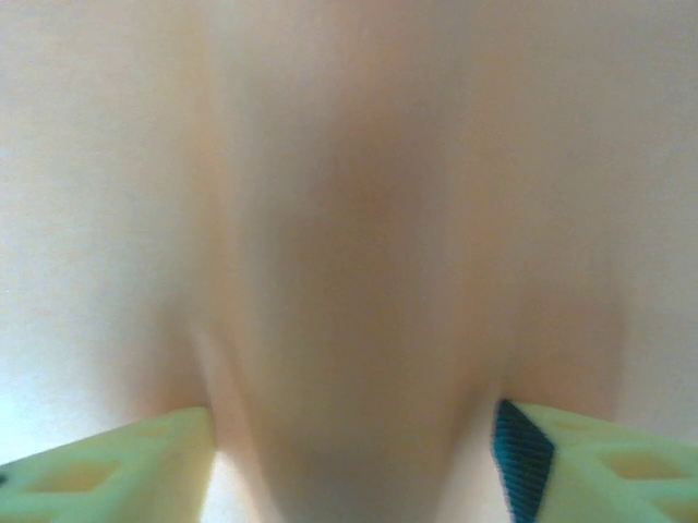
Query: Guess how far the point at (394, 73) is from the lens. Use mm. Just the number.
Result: 70
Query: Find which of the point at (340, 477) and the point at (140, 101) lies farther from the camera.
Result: point at (340, 477)
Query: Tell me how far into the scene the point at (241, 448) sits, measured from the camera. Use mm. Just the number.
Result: 95
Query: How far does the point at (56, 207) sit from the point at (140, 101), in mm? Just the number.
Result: 26
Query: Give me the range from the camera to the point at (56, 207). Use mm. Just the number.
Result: 77
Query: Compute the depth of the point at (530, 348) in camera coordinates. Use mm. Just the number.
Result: 86
